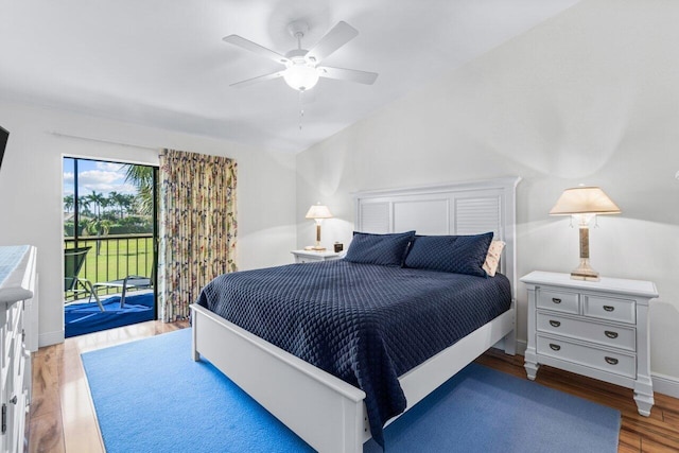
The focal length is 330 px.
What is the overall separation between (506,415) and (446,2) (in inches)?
112

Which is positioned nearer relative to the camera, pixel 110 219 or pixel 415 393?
pixel 415 393

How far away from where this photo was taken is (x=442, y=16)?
2.60 meters

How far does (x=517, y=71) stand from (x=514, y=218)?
4.32ft

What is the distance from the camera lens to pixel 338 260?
370cm

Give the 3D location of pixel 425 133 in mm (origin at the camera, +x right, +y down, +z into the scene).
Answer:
(964, -1041, 3725)

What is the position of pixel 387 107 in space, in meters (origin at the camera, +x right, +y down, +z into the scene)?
(0.59, -1.46, 4.09)

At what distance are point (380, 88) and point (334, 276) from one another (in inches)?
86.1

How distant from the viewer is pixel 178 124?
3867mm

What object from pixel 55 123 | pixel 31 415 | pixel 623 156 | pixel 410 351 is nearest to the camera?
pixel 410 351

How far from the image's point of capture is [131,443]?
1.82m

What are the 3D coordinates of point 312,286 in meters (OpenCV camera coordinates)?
(-0.18, 0.41, 2.28)

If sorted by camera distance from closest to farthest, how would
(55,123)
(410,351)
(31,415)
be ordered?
(410,351) → (31,415) → (55,123)

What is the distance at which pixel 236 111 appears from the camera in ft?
12.3

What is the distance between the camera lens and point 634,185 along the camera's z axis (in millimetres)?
2441

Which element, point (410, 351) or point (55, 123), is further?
point (55, 123)

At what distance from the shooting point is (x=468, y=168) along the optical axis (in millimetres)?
3379

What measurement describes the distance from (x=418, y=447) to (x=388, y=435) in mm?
172

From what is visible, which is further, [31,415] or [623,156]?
[623,156]

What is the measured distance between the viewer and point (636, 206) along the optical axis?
8.00 feet

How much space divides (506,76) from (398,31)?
114cm

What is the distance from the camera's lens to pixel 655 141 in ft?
7.74

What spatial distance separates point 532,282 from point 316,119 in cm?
303
